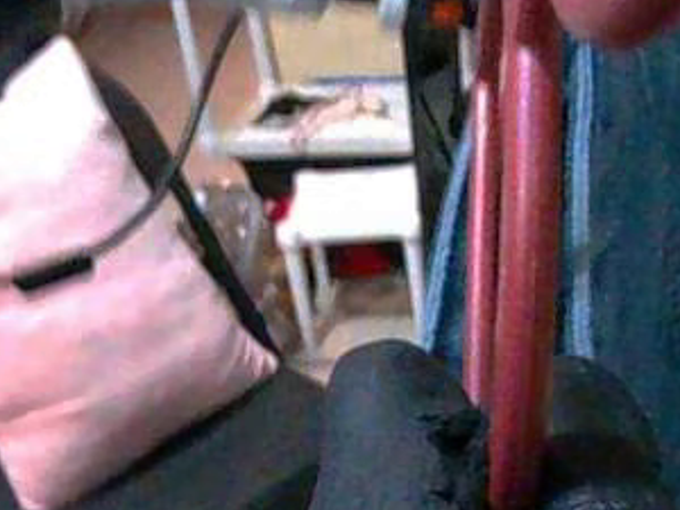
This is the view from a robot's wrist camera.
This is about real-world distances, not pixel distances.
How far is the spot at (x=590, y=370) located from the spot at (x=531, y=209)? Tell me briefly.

I get 27 mm.

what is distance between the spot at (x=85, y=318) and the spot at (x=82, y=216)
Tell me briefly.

That's roughly 95 mm.

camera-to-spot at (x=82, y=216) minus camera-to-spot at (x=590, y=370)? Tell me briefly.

781 mm.

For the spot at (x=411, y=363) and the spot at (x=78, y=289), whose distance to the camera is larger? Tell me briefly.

The spot at (x=78, y=289) is further away.

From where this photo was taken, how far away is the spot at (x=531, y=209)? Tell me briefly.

I'd say 66 mm.

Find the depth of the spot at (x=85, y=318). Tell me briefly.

Somewhere near 850 mm.

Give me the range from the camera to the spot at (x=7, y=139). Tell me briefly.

Somewhere near 861 mm.

